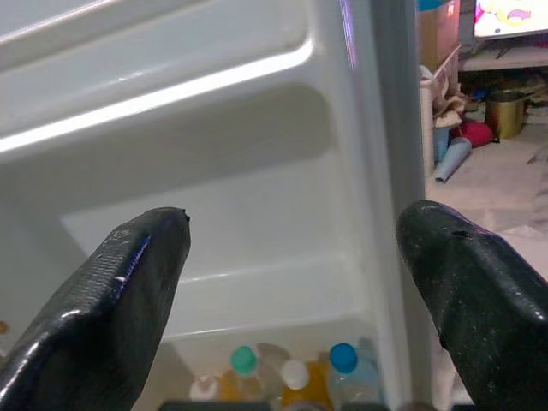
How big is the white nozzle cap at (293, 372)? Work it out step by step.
True span ≈ 3.5 cm
Edge pixels: (285, 364), (306, 385)
Apparent span = √((306 − 285)² + (385 − 364)²) = 30 px
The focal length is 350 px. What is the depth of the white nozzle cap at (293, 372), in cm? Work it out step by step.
Depth = focal length × true span / apparent span = 350 × 3.5 / 30 = 40.8 cm
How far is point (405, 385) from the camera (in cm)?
34.8
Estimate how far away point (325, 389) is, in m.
0.427
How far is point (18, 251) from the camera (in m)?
0.329
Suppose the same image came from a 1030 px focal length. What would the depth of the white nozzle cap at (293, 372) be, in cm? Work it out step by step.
Depth = focal length × true span / apparent span = 1030 × 3.5 / 30 = 120.2 cm
